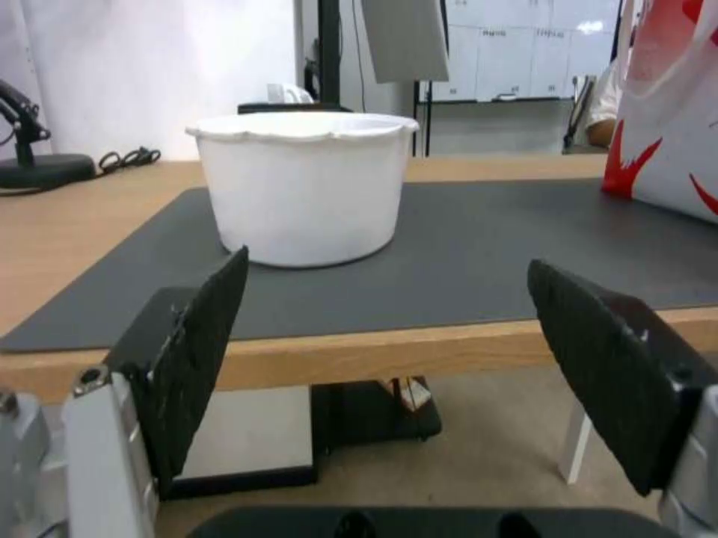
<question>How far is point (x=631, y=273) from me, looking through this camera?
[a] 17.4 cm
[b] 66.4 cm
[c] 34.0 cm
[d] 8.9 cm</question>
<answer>c</answer>
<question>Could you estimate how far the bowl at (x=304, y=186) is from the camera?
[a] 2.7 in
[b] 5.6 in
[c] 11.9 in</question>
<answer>c</answer>
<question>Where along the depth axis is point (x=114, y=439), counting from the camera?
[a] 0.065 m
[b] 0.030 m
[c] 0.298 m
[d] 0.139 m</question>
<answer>a</answer>
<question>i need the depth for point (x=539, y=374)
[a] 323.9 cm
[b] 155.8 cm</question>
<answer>b</answer>
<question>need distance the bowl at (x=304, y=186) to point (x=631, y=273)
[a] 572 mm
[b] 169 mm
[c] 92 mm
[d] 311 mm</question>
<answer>d</answer>
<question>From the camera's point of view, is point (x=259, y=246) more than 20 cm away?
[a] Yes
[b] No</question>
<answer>a</answer>
